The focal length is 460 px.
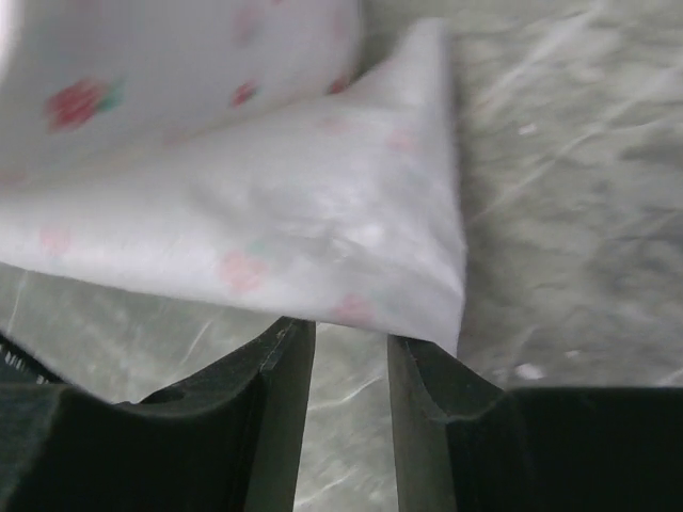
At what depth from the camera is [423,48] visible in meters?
0.145

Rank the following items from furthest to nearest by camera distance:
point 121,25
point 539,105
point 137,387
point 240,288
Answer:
point 137,387
point 539,105
point 240,288
point 121,25

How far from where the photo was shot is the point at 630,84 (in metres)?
0.131

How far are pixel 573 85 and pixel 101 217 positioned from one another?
0.442 ft

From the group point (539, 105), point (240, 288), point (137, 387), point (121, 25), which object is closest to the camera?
point (121, 25)

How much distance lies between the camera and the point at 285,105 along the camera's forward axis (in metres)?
0.132

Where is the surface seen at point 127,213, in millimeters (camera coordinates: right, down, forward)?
(-49, -10, 108)

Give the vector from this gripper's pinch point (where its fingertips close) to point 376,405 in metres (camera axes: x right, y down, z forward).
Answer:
(0.011, 0.041, 0.033)

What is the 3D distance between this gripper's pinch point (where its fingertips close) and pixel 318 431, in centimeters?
7.3

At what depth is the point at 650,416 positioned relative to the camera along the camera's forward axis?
31 mm

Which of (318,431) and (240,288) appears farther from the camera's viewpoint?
(318,431)

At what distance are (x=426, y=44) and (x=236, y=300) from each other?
0.098 metres

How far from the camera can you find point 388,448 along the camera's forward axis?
0.184 metres

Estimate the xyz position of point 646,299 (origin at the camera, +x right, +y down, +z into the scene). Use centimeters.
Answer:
(9.6, 1.4, 13.9)

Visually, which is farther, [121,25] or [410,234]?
[410,234]

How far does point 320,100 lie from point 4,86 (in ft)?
0.287

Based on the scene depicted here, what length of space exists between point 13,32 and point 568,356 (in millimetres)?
162

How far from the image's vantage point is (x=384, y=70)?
149 millimetres

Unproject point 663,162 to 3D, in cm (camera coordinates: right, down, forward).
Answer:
(9.5, -2.8, 13.1)

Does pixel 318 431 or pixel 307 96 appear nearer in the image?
pixel 307 96

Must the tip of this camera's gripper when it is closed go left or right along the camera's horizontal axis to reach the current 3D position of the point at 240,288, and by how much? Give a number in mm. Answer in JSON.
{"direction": "left", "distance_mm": 28}

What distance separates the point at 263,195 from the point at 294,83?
0.107 ft

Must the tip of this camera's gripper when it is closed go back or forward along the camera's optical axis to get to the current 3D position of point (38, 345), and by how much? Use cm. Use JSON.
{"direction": "forward", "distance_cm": 10.1}

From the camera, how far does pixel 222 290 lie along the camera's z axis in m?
0.118

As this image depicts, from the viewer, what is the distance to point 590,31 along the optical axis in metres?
0.132

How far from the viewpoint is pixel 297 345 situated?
0.385 ft

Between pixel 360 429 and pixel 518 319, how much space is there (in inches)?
3.08
